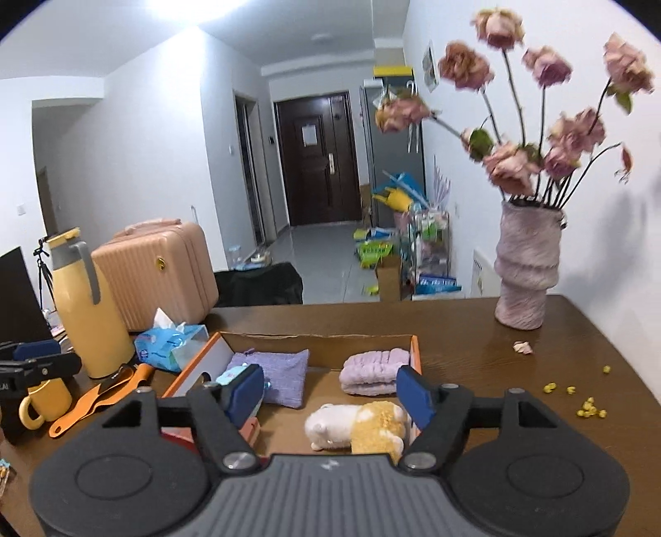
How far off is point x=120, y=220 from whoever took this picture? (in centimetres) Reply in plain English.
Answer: Along the camera's viewing axis, point x=120, y=220 is 278 centimetres out.
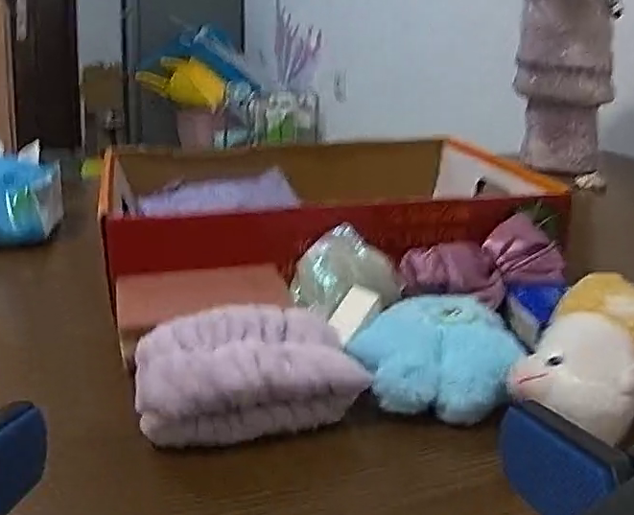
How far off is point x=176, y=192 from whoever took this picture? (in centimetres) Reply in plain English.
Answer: Along the camera's viewing axis, point x=176, y=192 is 62 centimetres out.
